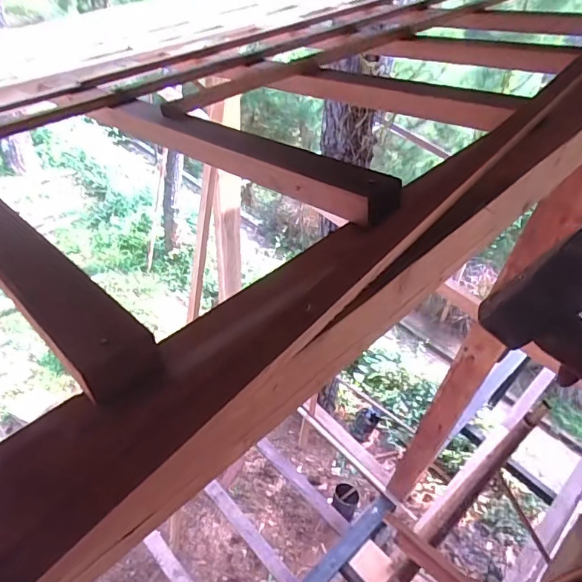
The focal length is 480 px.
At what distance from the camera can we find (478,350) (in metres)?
1.984

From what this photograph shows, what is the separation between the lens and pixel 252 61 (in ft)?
4.218

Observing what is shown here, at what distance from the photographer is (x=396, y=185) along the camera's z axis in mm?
653

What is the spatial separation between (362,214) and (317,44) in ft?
3.477

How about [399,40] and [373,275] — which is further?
[399,40]

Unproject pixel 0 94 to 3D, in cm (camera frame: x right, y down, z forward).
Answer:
(-96.7, -65.3, 158.9)

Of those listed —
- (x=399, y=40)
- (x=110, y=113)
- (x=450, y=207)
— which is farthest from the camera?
(x=399, y=40)

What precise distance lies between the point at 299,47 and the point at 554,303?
128.2 cm

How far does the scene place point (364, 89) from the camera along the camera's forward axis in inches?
38.79

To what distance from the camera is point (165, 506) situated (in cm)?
42.6

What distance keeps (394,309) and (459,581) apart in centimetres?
93.6

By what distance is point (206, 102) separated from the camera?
1.015 m

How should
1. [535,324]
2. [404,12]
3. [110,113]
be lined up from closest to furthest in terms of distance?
1. [535,324]
2. [110,113]
3. [404,12]

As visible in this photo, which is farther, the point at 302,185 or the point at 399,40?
the point at 399,40

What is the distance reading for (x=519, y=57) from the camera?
1.157 metres

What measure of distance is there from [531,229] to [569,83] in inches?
24.91

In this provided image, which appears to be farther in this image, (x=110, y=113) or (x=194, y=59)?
(x=194, y=59)

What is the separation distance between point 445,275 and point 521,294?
1.102ft

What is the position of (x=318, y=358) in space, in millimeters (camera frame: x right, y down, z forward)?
(27, 68, 480)

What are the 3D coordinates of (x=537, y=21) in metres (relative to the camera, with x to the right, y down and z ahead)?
(0.759, -0.830, 1.473)

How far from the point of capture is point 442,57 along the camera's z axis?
1315mm

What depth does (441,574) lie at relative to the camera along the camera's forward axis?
117.3cm

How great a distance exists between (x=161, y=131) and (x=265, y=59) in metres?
0.569
